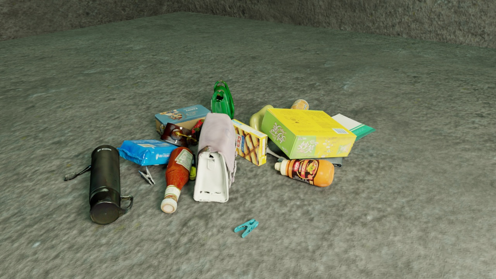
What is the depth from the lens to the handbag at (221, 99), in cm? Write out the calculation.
Edges: (217, 81), (231, 119)
True size across the view ≈ 13.9 cm
Apparent size = √((231 − 217)² + (119 − 81)²) = 40 px
Focal length ≈ 360 px
Distance from the camera = focal length × true size ÷ apparent size = 360 × 13.9 ÷ 40 = 125.1 cm
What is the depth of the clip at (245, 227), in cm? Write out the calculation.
Edges: (241, 237), (258, 222)
True size across the view ≈ 4.6 cm
Apparent size = √((258 − 241)² + (237 − 222)²) = 23 px
Distance from the camera = focal length × true size ÷ apparent size = 360 × 4.6 ÷ 23 = 72.0 cm
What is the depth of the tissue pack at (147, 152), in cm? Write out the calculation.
Edges: (116, 148), (177, 146)
True size across the view ≈ 16.1 cm
Apparent size = √((177 − 116)² + (148 − 146)²) = 61 px
Distance from the camera = focal length × true size ÷ apparent size = 360 × 16.1 ÷ 61 = 95.0 cm
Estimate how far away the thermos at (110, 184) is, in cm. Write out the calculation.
Edges: (108, 144), (107, 224)
True size across the view ≈ 18.6 cm
Apparent size = √((108 − 107)² + (224 − 144)²) = 80 px
Distance from the camera = focal length × true size ÷ apparent size = 360 × 18.6 ÷ 80 = 83.7 cm
